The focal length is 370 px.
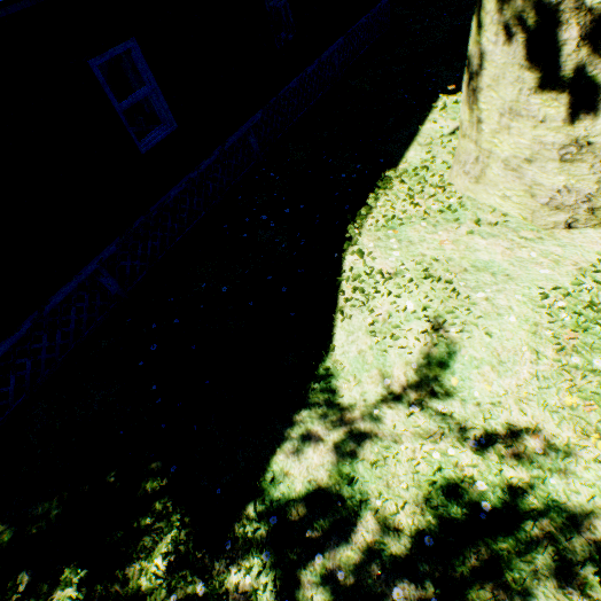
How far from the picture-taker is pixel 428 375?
14.4ft

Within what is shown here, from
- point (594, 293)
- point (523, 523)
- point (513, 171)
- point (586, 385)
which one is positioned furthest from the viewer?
point (513, 171)

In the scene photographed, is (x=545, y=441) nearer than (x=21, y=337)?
Yes

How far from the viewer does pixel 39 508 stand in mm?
4648

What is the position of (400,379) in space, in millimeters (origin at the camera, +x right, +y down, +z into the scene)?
(1183, 920, 4505)

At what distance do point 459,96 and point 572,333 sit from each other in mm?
6300

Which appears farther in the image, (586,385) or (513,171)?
(513,171)

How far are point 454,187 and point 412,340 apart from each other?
291cm

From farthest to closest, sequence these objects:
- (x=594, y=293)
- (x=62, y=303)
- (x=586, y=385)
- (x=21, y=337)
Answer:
1. (x=62, y=303)
2. (x=21, y=337)
3. (x=594, y=293)
4. (x=586, y=385)

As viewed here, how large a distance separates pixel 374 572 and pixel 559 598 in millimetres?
1414

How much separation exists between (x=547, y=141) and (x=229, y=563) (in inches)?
233

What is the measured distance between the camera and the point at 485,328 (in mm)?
4263

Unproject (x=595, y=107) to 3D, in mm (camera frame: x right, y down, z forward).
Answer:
(3296, -2177, 4149)

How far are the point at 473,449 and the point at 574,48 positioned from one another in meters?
4.40

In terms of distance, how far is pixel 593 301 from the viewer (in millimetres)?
4043

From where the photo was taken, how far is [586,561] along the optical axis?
3.23 metres

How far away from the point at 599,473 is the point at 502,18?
490cm

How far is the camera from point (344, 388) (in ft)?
15.4

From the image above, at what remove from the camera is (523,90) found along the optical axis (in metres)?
4.43

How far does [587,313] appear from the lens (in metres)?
3.98

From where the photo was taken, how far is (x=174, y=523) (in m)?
4.09

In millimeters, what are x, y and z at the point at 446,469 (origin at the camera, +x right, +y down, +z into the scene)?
(1455, 1682, 3874)

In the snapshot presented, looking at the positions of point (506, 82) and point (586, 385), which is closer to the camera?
point (586, 385)
